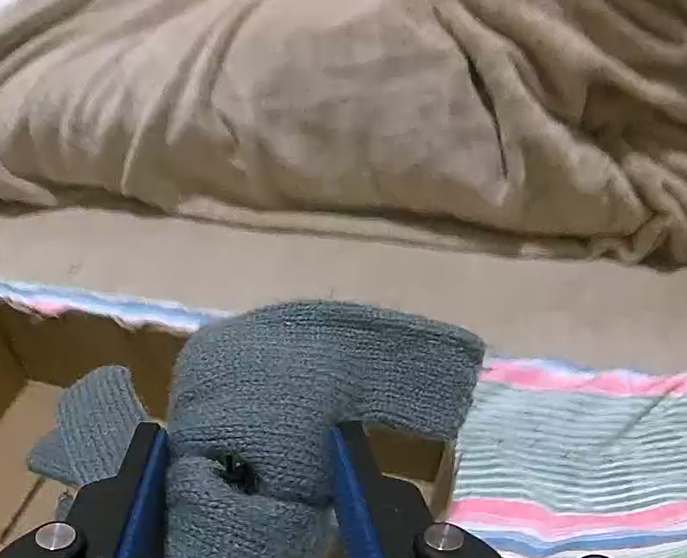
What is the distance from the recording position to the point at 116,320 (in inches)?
9.07

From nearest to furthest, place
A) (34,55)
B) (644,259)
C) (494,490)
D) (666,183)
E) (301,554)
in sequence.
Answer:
(301,554) → (494,490) → (666,183) → (644,259) → (34,55)

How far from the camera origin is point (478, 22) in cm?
37.0

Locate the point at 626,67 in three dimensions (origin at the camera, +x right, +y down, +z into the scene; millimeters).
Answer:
(213, -152, 330)

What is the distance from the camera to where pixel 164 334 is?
22.4 centimetres

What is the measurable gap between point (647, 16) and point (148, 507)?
419mm

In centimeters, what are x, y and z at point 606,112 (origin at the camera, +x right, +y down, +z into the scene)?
(20.4, -12.5, 35.8)

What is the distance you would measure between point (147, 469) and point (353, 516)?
0.139 ft

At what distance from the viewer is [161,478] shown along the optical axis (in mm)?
104

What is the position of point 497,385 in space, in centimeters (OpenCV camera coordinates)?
(8.3, 5.5, 27.1)

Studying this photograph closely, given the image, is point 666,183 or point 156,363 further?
point 666,183

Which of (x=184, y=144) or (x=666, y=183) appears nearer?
(x=666, y=183)

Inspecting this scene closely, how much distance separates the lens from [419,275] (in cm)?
39.4

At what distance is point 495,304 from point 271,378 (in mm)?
277

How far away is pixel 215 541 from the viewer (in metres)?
0.097

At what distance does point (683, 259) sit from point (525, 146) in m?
0.175

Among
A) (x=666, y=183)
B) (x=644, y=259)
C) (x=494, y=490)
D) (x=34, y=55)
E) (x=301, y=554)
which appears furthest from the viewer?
(x=34, y=55)

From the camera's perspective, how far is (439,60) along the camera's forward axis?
1.231ft

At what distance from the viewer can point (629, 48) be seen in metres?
0.324

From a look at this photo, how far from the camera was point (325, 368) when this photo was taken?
0.126 m

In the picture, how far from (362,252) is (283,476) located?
0.319 m

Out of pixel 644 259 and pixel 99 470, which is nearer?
pixel 99 470
